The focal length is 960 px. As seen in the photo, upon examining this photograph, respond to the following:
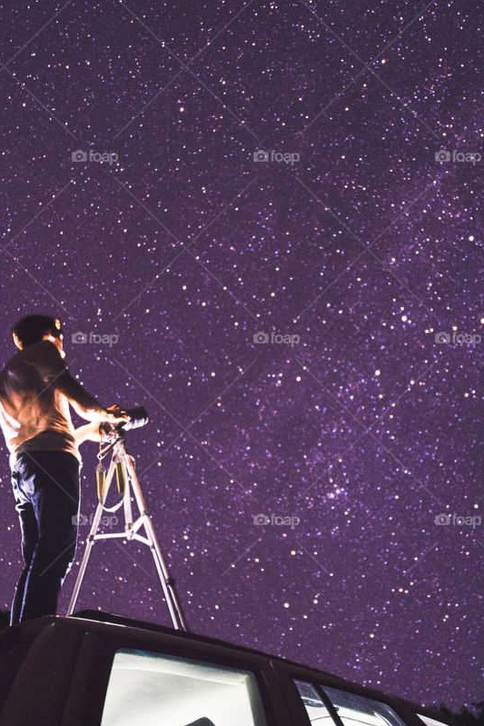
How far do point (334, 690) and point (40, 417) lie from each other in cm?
267

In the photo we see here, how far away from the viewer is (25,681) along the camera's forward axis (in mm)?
2471

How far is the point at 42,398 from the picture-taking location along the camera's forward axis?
5.54m

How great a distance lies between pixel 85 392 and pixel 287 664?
2.64 m

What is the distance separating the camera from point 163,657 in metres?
2.78

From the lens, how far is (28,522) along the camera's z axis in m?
5.41

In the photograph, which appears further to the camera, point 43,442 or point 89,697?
point 43,442

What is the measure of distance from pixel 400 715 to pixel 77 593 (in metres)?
2.03

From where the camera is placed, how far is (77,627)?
270 centimetres

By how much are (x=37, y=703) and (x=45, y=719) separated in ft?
0.16

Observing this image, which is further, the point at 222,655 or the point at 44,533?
the point at 44,533

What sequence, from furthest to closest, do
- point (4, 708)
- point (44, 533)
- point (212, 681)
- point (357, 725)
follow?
1. point (44, 533)
2. point (357, 725)
3. point (212, 681)
4. point (4, 708)

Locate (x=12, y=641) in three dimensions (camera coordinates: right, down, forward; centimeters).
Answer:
(-64, 77, 272)

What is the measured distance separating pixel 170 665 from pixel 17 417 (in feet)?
10.0

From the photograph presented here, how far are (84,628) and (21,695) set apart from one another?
0.31m

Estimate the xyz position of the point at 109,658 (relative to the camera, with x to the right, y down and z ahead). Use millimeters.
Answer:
(-354, 782, 2623)

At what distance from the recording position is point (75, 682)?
8.22 feet

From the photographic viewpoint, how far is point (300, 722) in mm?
2993

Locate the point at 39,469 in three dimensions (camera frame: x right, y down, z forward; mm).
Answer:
(-1119, 587, 5354)

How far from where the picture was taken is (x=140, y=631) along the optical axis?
9.19 ft

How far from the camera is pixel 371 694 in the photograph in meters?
3.66

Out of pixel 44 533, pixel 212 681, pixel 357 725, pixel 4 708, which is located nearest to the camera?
pixel 4 708

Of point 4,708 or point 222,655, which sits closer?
point 4,708
